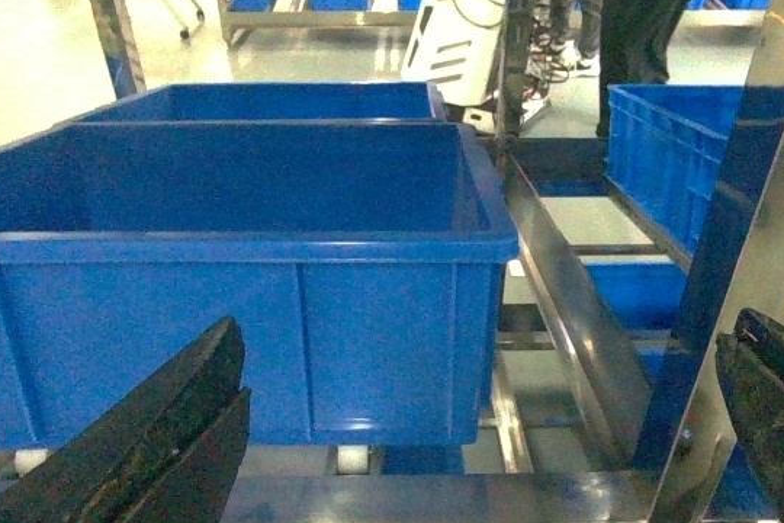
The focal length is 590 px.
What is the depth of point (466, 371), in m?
0.407
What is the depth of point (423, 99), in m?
0.927
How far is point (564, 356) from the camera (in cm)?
56.5
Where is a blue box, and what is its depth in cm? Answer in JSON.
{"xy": [209, 100], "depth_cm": 100.3}
